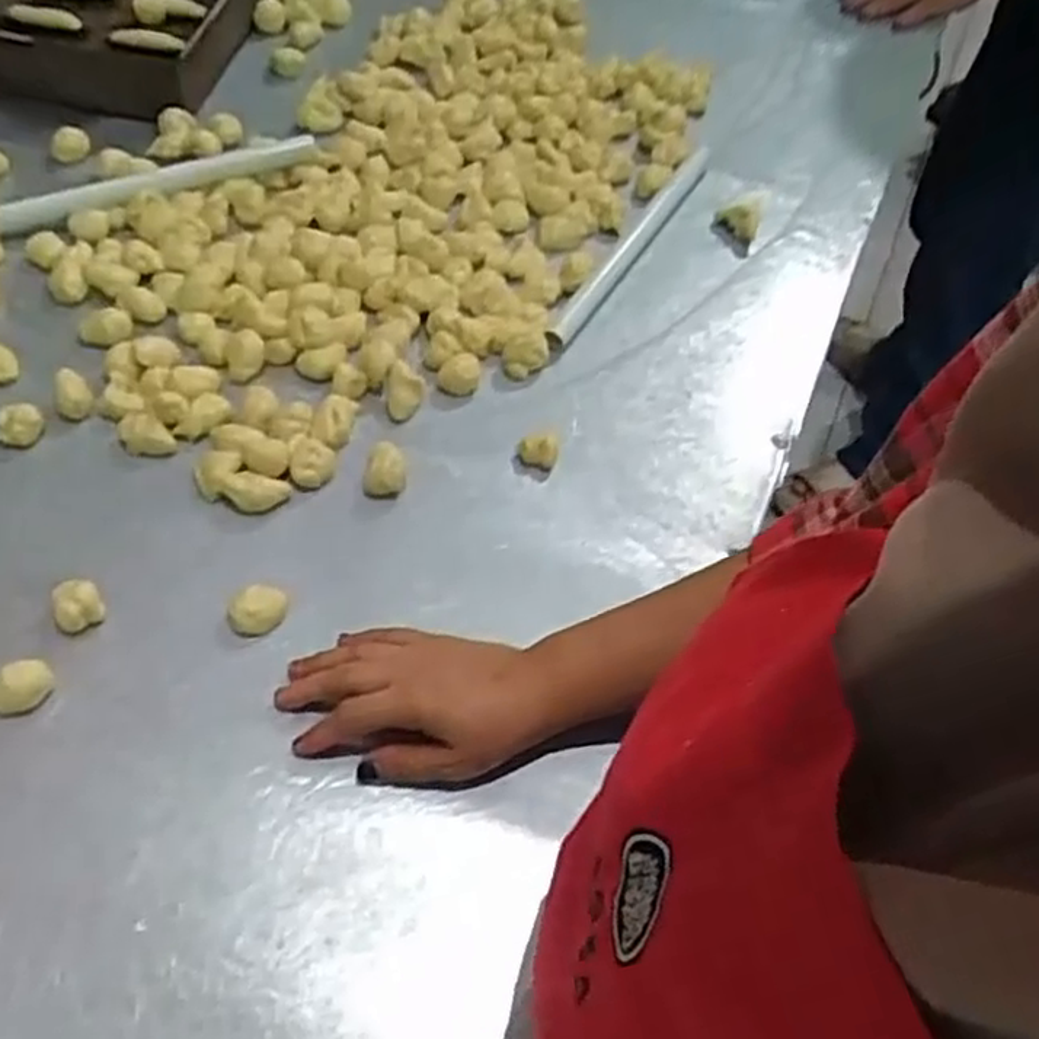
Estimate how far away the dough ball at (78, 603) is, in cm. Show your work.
Edges: (78, 578), (78, 634)
True size ≈ 3.3 cm
Size in pixels = 634 - 578 = 56 px
Focal length ≈ 970 px
Distance = focal length * true size / size in pixels = 970 * 3.3 / 56 = 57.2 cm
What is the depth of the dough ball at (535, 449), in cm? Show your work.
Edges: (515, 452), (559, 452)
True size ≈ 3.0 cm
Size in pixels = 559 - 515 = 44 px
Distance = focal length * true size / size in pixels = 970 * 3.0 / 44 = 66.1 cm
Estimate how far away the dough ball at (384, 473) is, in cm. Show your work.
Edges: (385, 441), (385, 499)
True size ≈ 3.9 cm
Size in pixels = 499 - 441 = 58 px
Distance = focal length * true size / size in pixels = 970 * 3.9 / 58 = 65.2 cm
